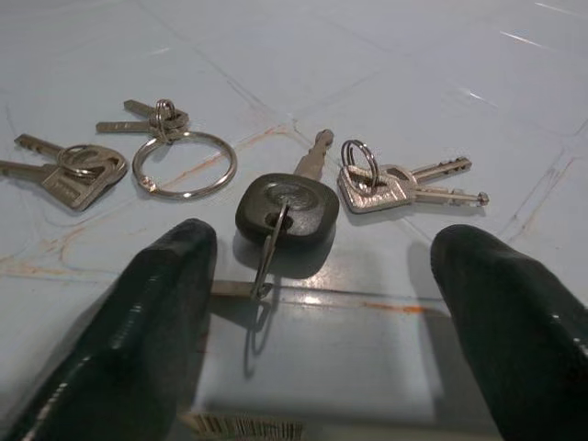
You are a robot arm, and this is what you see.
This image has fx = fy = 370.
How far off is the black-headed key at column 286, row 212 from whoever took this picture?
I'd say 114 millimetres.
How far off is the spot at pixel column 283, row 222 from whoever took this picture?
I'd say 112 millimetres.
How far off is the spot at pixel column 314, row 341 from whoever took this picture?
I'd say 96 millimetres.
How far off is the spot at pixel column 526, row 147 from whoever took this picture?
I'd say 159 millimetres.
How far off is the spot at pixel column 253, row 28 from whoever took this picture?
I'd say 253 millimetres.
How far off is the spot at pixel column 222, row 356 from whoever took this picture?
I'd say 93 millimetres.
